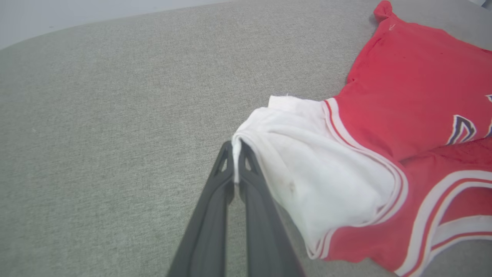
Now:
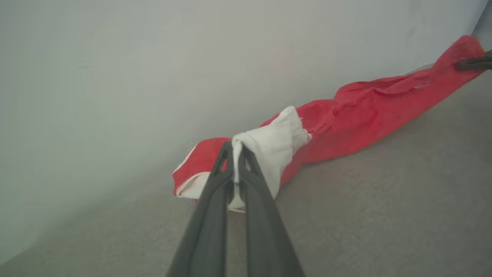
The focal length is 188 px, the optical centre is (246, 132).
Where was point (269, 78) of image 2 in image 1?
out of view
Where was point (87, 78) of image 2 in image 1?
out of view
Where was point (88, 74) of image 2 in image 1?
out of view
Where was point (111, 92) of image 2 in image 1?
out of view
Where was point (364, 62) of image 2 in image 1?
out of view
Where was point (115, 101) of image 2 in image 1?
out of view
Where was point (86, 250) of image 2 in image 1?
[92, 29]
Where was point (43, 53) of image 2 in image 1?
out of view
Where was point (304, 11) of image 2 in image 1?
out of view
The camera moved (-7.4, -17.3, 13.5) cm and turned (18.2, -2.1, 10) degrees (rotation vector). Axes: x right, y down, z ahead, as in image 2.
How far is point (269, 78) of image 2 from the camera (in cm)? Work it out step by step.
In image 1: out of view, so can't triangulate
Depth ~ 42.0 cm
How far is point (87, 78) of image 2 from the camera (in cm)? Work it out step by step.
In image 1: out of view, so can't triangulate
Depth ~ 30.6 cm
